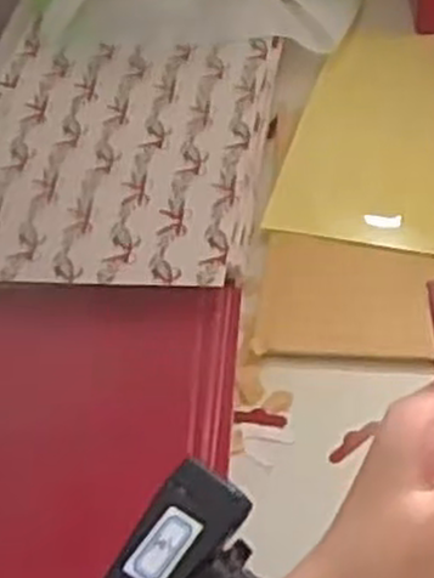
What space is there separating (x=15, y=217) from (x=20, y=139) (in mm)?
64

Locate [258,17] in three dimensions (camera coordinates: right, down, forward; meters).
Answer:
(0.027, -0.186, 0.604)

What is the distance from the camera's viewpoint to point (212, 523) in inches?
12.57

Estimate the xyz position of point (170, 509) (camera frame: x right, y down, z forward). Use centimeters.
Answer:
(-1.4, 7.3, 32.5)

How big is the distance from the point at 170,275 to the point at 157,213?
0.05m

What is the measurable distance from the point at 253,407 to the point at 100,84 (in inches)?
9.71

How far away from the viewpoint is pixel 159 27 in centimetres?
61.6

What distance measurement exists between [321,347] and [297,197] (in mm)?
104

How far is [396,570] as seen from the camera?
307 millimetres

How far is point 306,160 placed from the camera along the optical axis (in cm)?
55.7

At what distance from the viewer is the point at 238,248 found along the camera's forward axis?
500mm

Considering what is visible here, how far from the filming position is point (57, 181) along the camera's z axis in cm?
53.7

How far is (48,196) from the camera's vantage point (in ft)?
1.74

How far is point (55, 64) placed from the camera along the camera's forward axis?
0.60 meters

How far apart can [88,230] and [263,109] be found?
0.441ft

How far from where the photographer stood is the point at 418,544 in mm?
306

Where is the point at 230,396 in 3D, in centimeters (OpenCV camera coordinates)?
(0.8, 5.1, 46.0)
